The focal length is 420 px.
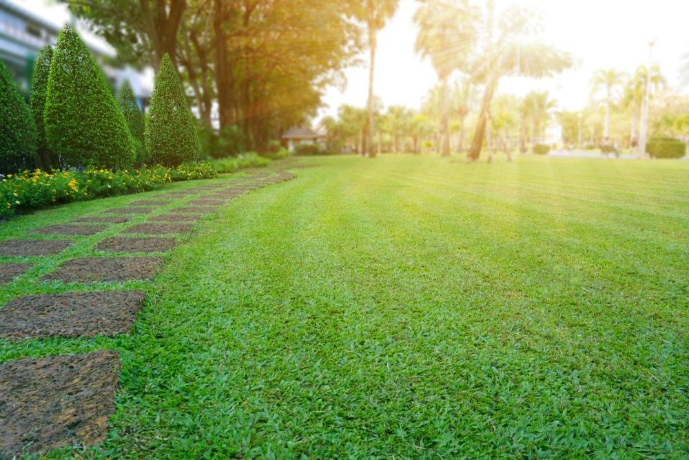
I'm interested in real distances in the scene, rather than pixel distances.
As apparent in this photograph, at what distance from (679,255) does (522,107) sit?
76001 mm

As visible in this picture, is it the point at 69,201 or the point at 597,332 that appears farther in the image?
the point at 69,201

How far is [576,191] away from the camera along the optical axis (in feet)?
29.8

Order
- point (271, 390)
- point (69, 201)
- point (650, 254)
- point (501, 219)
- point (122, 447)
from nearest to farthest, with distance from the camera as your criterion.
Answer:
point (122, 447), point (271, 390), point (650, 254), point (501, 219), point (69, 201)

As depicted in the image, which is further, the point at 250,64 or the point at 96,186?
the point at 250,64

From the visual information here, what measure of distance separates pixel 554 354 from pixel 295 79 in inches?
1124

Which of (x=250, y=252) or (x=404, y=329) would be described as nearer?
(x=404, y=329)

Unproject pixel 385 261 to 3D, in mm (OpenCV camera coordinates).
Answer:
(392, 303, 3973)

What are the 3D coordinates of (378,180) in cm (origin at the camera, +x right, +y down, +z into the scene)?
(93, -136, 1138)

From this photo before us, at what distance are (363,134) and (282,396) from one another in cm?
6867

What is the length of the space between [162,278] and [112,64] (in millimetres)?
28749

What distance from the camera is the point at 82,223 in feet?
17.7

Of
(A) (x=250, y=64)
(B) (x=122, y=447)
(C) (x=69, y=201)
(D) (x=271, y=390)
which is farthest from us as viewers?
(A) (x=250, y=64)

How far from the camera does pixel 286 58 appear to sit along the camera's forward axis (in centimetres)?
2112

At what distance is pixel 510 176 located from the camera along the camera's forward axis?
1331 centimetres

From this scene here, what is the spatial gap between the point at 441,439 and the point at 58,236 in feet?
15.7

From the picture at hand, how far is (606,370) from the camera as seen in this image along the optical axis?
7.43 ft

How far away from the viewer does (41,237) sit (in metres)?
4.71

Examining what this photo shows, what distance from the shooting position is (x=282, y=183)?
10.3 m

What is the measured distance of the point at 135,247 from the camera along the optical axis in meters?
4.25

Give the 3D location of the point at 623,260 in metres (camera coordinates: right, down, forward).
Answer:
(2.69, 0.29, 3.99)

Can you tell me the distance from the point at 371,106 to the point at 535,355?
1400 inches

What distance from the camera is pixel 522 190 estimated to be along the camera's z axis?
30.7 ft
